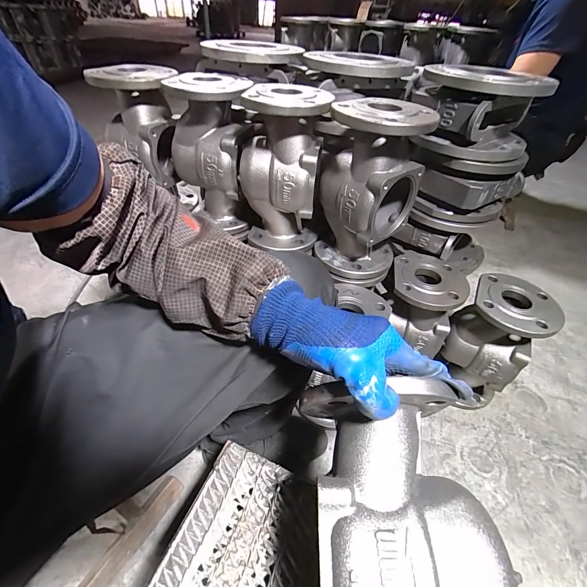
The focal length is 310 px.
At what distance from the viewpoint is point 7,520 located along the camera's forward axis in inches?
10.23

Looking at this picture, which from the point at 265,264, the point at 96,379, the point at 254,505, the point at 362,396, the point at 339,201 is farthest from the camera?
the point at 339,201

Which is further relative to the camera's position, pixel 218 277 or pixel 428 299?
pixel 428 299

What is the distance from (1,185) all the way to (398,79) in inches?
25.71

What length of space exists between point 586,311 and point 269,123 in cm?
106.3

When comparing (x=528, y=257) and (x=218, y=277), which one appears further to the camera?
(x=528, y=257)

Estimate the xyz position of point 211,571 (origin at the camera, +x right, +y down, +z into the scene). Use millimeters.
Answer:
(-90, 304, 342)

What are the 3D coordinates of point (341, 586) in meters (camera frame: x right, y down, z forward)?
(0.032, 0.197, 0.210)

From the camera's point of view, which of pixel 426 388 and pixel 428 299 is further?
pixel 428 299

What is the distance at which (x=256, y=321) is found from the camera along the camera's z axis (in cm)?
26.2

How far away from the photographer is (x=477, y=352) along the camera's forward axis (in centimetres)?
63.1

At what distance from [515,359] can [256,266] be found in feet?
1.921

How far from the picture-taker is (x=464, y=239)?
76.5cm

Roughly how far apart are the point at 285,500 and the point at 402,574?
213 millimetres

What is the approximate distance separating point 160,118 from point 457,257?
2.270 ft

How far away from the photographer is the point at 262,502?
15.43 inches

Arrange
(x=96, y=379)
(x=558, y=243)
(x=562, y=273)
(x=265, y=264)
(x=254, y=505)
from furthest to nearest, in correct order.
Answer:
(x=558, y=243)
(x=562, y=273)
(x=254, y=505)
(x=96, y=379)
(x=265, y=264)

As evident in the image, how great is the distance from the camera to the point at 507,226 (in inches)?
51.51

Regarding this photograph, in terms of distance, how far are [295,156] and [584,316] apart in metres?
0.991

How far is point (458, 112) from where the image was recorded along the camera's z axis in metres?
0.522

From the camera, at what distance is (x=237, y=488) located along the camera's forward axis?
0.399 meters

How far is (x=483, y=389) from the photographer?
72.5 centimetres

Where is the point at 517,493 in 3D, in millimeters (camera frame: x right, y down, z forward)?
(422, 378, 591)
